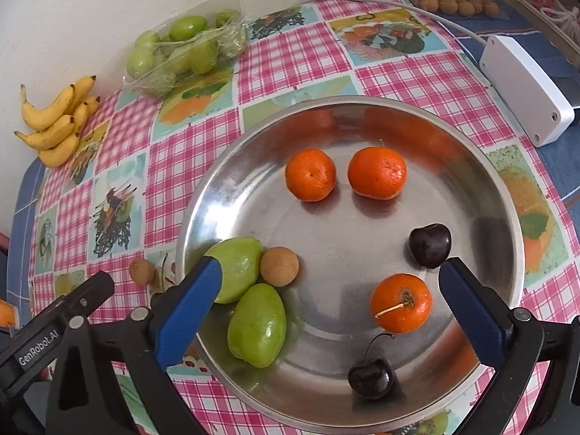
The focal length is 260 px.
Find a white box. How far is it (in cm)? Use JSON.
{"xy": [528, 94], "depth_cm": 17.9}
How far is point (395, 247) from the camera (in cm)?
17.6
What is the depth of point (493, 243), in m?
0.146
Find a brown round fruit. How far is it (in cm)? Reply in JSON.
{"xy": [279, 265], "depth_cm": 16.1}
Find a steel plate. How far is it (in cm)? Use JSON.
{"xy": [344, 100], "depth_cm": 19.8}
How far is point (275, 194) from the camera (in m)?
0.207
